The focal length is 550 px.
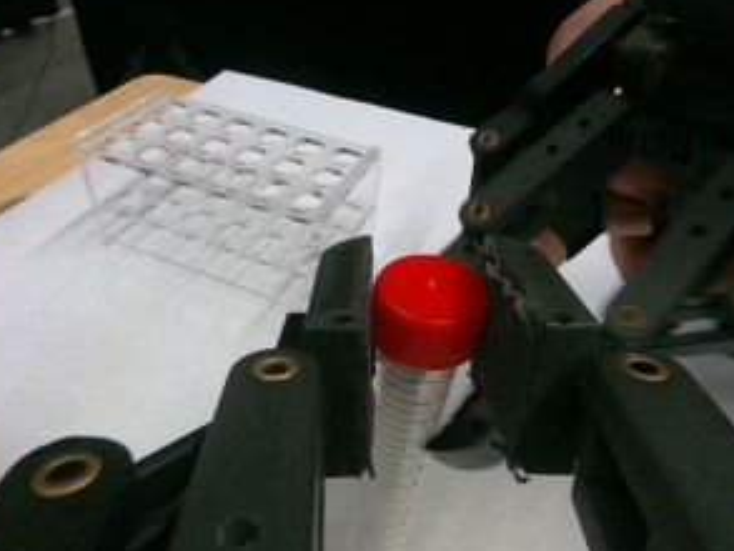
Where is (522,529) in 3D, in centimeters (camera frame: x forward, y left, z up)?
(23.2, -6.7, -10.9)

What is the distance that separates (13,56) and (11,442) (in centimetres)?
227.2

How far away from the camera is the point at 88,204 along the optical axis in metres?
0.378

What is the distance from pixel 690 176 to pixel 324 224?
19.1cm

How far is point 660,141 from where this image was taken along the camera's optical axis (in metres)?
0.139

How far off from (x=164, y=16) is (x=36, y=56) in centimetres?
102.1

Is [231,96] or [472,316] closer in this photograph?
[472,316]

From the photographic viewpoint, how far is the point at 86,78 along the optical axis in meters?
1.909

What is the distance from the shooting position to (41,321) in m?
0.299

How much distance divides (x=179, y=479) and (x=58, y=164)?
1.510 ft

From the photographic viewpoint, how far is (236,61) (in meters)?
1.308

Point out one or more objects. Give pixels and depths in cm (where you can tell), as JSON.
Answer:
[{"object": "bright red cap", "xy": [427, 309], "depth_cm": 9.8}, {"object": "clear tube", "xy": [404, 447]}]

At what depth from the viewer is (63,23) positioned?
226.2cm

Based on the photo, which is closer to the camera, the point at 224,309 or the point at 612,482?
the point at 612,482

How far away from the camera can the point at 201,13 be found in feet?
4.187

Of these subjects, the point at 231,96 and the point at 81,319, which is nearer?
the point at 81,319

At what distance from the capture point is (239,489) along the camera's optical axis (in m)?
0.053

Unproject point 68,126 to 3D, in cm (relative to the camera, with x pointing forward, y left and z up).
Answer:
(49.2, 27.0, 13.5)
